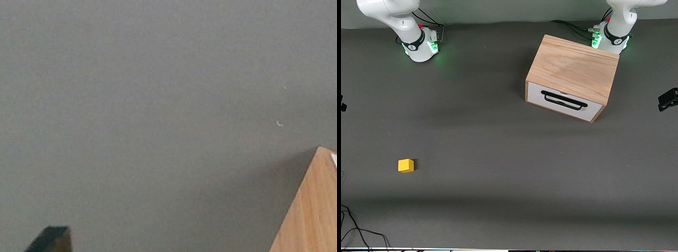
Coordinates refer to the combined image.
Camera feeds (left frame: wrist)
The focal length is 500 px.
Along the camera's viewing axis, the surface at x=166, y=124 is 61.5 centimetres out.
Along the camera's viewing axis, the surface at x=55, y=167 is 65.5 centimetres out.
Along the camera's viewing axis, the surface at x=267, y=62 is 57.3 centimetres out.
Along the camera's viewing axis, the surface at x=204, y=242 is 65.4 centimetres out.
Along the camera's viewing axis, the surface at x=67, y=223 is 67.6 centimetres out.
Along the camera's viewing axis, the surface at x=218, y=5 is 56.3 centimetres out.
